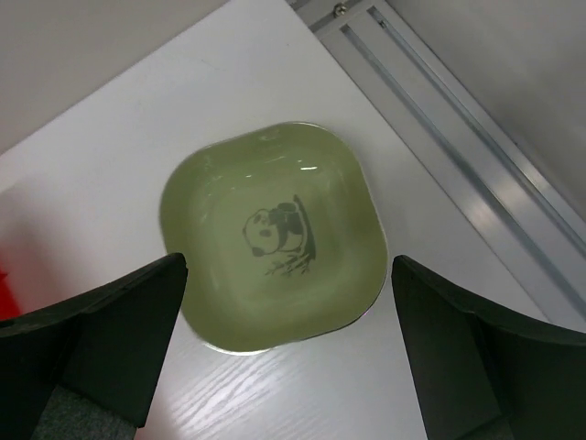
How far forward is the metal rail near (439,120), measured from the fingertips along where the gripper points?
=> 0.170 metres
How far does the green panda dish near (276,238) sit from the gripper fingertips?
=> 0.122 metres
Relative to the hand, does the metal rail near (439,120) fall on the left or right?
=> right
